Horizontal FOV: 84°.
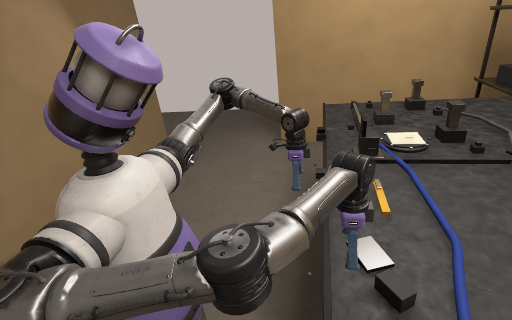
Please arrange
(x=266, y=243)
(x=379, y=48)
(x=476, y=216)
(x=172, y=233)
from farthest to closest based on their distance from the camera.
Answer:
(x=379, y=48), (x=476, y=216), (x=172, y=233), (x=266, y=243)

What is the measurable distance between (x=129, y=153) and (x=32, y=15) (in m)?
1.688

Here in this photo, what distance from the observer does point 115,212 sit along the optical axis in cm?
53.0

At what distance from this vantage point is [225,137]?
166.32 inches

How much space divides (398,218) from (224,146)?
3051 millimetres

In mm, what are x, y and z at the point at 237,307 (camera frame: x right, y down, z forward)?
(-24, 192, 369)

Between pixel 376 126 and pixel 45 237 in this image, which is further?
pixel 376 126

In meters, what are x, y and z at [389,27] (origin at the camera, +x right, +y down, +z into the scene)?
(1.410, -1.400, 2.986)

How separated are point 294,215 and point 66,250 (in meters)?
0.362

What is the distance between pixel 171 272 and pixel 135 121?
293 mm

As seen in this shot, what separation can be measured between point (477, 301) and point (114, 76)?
3.189 ft

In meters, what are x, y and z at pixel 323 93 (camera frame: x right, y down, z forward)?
(0.818, -0.806, 3.426)

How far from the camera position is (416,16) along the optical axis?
2895mm

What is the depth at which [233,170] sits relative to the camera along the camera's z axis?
127.15 inches

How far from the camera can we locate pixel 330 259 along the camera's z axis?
2.948ft

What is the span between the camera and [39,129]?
8.068 ft

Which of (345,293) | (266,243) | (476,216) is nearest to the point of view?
(266,243)

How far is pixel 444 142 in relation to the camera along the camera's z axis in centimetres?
150.4

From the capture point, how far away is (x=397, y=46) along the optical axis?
3.048m

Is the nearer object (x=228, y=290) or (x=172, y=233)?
(x=228, y=290)

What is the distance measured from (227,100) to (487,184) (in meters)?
1.123

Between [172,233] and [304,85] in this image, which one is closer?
[172,233]

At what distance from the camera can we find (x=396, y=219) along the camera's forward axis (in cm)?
103.7
